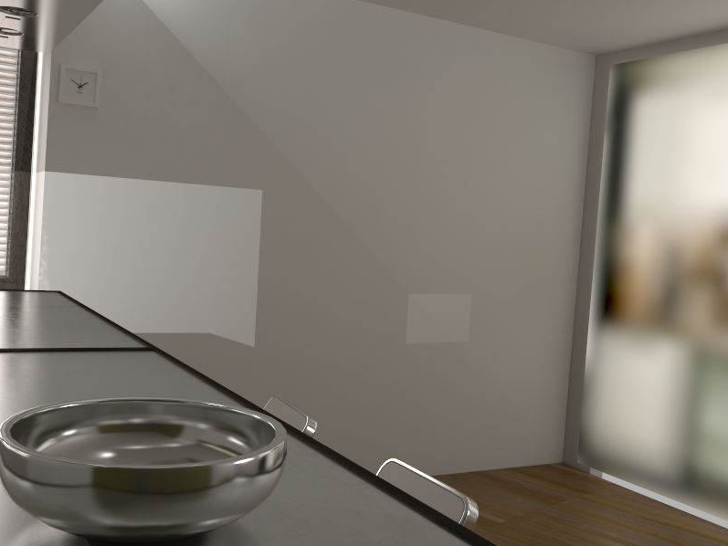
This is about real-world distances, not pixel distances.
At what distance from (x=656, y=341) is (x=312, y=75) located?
8.40ft

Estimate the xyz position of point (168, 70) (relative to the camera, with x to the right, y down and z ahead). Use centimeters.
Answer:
(-97, -100, 400)

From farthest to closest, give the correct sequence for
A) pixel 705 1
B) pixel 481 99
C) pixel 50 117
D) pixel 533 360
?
pixel 533 360 > pixel 481 99 > pixel 705 1 > pixel 50 117

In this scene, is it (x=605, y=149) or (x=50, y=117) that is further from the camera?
(x=605, y=149)

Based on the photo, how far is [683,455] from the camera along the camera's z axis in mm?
4687

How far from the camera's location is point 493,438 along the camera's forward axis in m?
5.23

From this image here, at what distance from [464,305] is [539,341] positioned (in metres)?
0.68

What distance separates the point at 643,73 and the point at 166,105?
2.93 m

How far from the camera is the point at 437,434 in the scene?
5.00m

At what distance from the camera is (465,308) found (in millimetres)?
5030

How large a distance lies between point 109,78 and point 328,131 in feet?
3.94

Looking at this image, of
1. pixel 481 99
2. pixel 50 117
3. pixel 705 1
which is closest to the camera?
pixel 50 117

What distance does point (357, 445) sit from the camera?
4.72 m

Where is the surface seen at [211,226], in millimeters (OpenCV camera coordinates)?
(-788, -239, 4173)

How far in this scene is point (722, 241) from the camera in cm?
451

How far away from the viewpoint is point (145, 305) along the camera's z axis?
4036mm

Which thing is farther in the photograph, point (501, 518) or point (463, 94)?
point (463, 94)

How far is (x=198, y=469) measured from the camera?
78 cm

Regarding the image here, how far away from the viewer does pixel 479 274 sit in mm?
5062

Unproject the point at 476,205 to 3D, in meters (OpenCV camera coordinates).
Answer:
(0.69, -0.42, 5.01)

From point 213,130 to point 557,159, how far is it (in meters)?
2.36

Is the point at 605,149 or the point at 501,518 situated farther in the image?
the point at 605,149

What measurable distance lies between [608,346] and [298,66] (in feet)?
8.62
